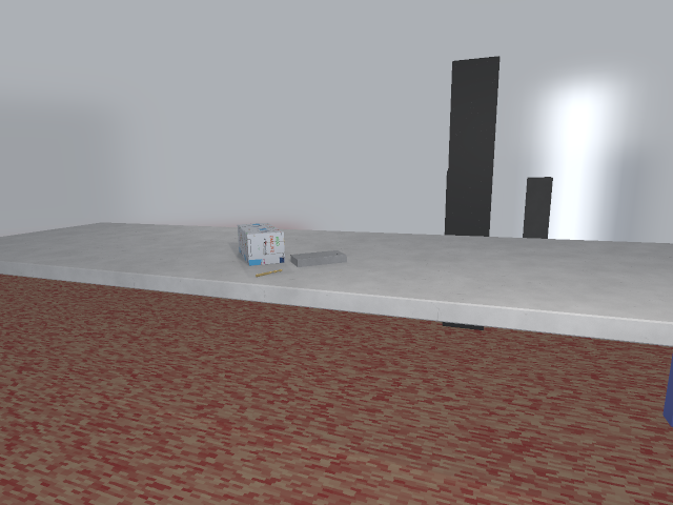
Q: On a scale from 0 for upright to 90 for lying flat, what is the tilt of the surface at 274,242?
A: 0 degrees.
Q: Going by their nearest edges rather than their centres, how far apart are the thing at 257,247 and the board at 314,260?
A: 1.2 cm.
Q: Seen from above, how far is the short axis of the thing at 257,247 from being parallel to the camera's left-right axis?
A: 20 degrees.
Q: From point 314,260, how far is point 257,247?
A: 11.5 cm.
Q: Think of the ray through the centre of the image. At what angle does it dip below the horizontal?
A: 12 degrees.
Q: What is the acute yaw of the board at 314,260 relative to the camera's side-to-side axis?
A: 21 degrees.
